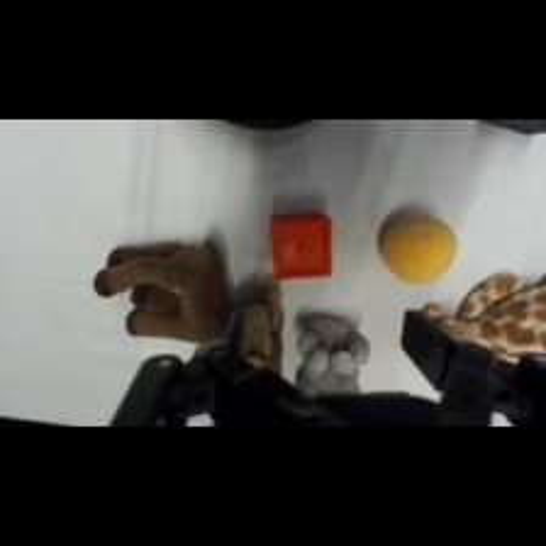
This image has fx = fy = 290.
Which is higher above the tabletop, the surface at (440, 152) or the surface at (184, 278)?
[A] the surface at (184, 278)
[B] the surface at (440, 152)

A

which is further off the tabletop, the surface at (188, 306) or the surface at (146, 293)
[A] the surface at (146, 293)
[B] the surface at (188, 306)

B

